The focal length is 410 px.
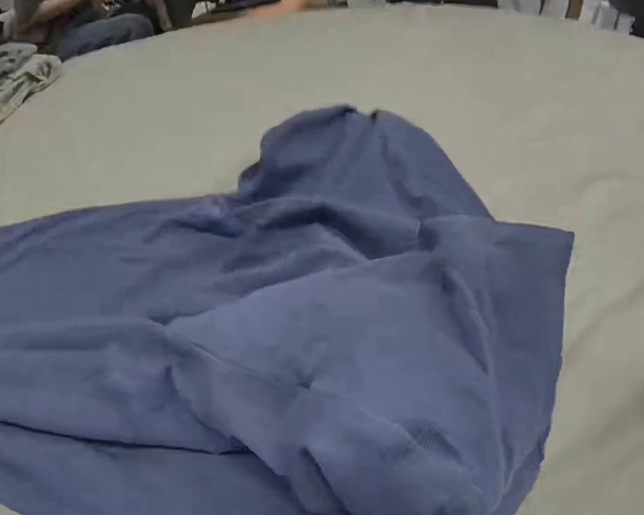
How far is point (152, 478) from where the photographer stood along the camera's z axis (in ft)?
0.545

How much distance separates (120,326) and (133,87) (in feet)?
1.743

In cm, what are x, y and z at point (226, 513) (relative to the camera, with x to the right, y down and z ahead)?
(-4.6, 10.8, 15.2)

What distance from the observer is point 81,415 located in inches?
7.32

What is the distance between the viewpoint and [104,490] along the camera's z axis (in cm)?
16.4

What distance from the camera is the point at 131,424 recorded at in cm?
18.2

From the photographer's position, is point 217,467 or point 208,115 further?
point 208,115

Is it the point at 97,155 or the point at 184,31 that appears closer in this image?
the point at 97,155

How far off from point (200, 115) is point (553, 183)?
37.4cm

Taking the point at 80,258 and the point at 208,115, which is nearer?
the point at 80,258

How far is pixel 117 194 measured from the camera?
1.198 ft

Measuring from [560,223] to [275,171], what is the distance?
0.203 m

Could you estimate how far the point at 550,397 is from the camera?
159 millimetres

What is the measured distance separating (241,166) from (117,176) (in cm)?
14.3

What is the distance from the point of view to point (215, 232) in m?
0.273

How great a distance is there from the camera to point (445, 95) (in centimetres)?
40.9

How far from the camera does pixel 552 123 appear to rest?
35.5 centimetres

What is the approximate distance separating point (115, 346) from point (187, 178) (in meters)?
0.183

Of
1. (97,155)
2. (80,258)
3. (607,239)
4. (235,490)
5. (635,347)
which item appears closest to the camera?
(235,490)

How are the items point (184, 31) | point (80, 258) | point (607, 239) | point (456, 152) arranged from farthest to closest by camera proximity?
point (184, 31), point (456, 152), point (80, 258), point (607, 239)

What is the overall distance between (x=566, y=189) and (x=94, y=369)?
1.153 ft

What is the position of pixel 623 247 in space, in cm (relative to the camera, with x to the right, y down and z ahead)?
(20.9, -1.5, 23.4)

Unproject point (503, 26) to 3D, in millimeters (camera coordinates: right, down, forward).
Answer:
(300, -434, 625)
